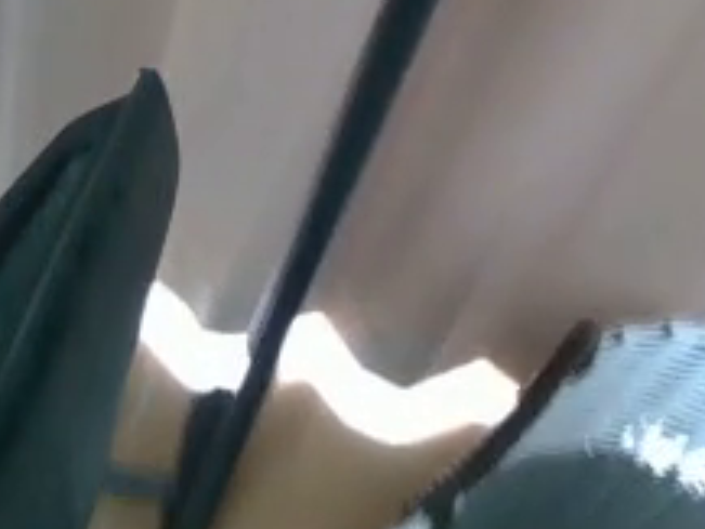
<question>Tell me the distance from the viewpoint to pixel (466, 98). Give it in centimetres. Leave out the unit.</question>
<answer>79</answer>
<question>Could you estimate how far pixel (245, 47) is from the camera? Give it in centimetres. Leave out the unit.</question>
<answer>75</answer>
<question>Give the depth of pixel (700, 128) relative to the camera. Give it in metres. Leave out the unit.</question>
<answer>0.79</answer>
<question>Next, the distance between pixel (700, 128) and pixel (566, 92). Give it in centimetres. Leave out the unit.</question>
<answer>11</answer>
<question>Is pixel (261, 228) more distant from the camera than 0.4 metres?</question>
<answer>yes</answer>
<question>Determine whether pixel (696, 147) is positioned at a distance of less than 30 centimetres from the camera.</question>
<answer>no</answer>
